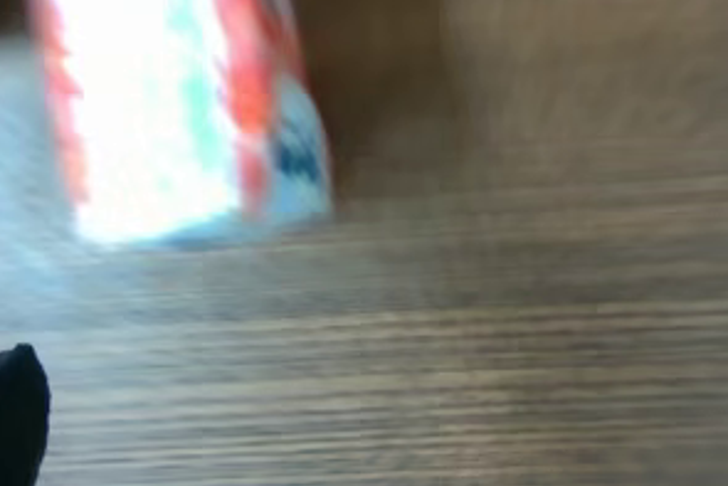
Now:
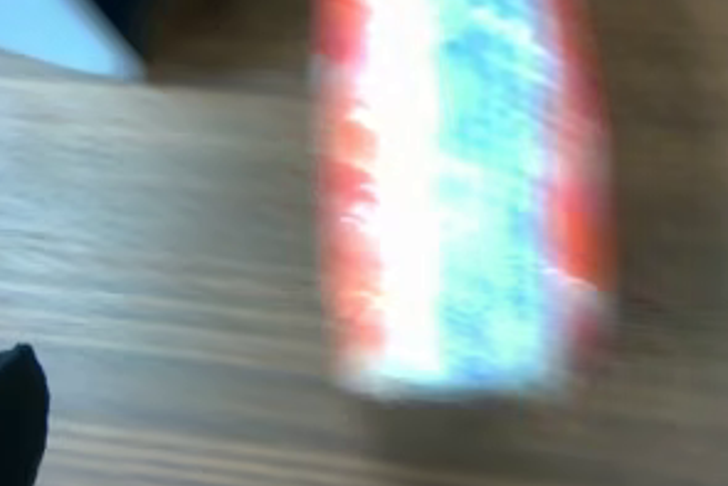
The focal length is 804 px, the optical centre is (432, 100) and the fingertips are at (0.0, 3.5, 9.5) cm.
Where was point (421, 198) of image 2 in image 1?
[130, 88]
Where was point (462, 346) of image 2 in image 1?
[161, 200]
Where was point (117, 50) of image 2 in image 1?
out of view
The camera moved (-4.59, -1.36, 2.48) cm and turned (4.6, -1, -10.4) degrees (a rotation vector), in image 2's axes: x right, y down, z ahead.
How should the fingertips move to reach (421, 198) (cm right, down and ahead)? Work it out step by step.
Match in image 1: (130, 88)
Lens distortion: small
Without the rotation = (130, 88) rotated by (-4.6, 1, 10.4) degrees = (147, 99)
Shift in x = 147 - 421 = -274 px
Pixels from centre = 147 - 432 = -285 px
Depth = (focal length * move right - pixels from centre * move ahead) / shift = (804 * (-4.59) - (-285) * 2.48) / (-274) = (-3690.36 - (-706.8)) / (-274) = -2983.56 / (-274) = 10.9 cm
Right of the camera = (x - centre x) * depth / focal length = (421 - 432) * 10.9 / 804 = -0.1 cm
Down from the camera = (y - centre y) * depth / focal length = (198 - 100) * 10.9 / 804 = 1.3 cm
Offset = (right, down, depth) - fingertips = (-0.1, 1.3, 10.9) - (0.0, 3.5, 9.5) = (-0.1, -2.2, 1.4) cm
If I closed now, would that point be between the fingertips? no
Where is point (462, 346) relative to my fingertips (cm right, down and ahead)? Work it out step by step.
Match in image 1: (161, 200)
Lens distortion: small
Without the rotation = (161, 200) rotated by (-4.6, 1, 10.4) degrees = (154, 215)
Shift in x = 154 - 462 = -308 px
Pixels from centre = 154 - 432 = -278 px
Depth = (focal length * move right - pixels from centre * move ahead) / shift = (804 * (-4.59) - (-278) * 2.48) / (-308) = (-3690.36 - (-689.44)) / (-308) = -3000.92 / (-308) = 9.7 cm
Right of the camera = (x - centre x) * depth / focal length = (462 - 432) * 9.7 / 804 = 0.4 cm
Down from the camera = (y - centre y) * depth / focal length = (346 - 100) * 9.7 / 804 = 3.0 cm
Offset = (right, down, depth) - fingertips = (0.4, 3.0, 9.7) - (0.0, 3.5, 9.5) = (0.4, -0.5, 0.2) cm
If I closed now, would that point be between the fingertips? yes
